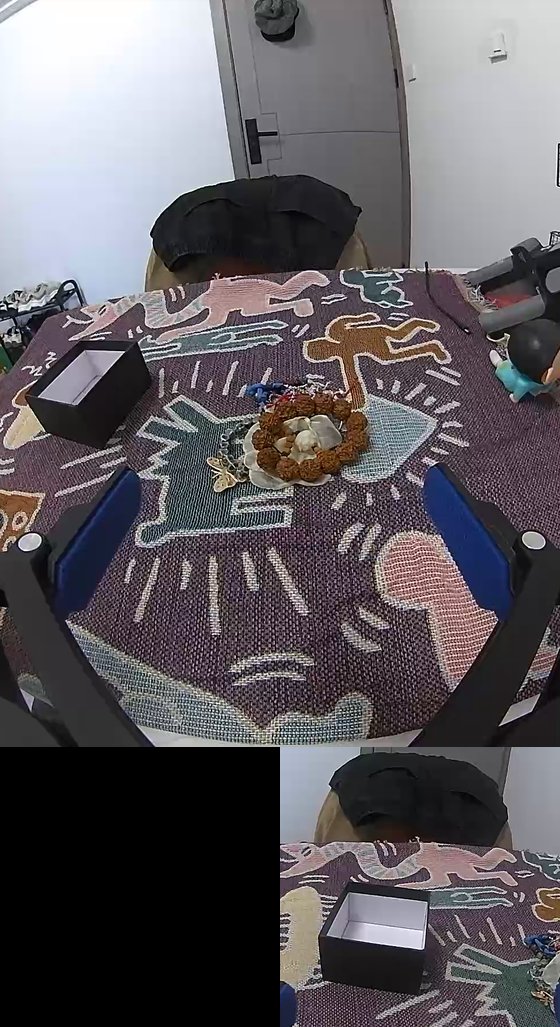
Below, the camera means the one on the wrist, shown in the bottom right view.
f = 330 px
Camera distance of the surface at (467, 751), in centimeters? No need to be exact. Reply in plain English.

I'd say 178 centimetres.

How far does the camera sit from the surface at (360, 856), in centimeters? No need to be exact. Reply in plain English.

Looks like 59 centimetres.

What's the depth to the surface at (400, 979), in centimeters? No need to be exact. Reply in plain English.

Its depth is about 31 centimetres.

